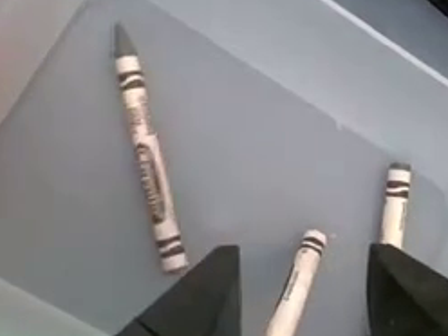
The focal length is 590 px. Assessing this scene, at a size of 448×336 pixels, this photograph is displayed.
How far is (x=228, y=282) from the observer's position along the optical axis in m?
0.082

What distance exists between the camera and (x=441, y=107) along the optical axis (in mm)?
183

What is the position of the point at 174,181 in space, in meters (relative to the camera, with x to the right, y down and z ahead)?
(-0.018, 0.005, 0.214)

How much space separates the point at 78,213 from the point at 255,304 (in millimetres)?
71

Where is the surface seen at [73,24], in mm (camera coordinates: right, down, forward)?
(-53, -51, 210)

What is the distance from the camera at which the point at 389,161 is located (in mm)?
229

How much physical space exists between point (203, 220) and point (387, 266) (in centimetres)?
12.6

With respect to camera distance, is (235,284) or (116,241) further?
(116,241)

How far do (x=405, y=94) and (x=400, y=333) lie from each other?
0.376 feet

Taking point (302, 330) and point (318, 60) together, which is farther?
point (302, 330)

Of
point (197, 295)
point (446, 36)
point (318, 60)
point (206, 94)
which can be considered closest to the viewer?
point (197, 295)

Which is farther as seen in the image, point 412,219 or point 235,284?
point 412,219

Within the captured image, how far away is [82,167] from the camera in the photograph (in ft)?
0.681

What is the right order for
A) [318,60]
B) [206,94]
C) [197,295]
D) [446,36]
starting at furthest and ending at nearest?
[446,36], [206,94], [318,60], [197,295]

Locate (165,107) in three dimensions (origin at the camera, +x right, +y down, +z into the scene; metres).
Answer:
(-0.021, -0.022, 0.215)

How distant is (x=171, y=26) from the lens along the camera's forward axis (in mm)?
217

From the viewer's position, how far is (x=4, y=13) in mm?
158

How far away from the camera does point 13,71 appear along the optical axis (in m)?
0.189

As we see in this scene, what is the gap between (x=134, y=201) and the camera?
211mm

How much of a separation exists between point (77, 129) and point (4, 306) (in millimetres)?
63

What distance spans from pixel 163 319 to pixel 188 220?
0.142m

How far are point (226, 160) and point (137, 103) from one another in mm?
38

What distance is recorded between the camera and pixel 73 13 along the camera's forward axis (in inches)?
8.18
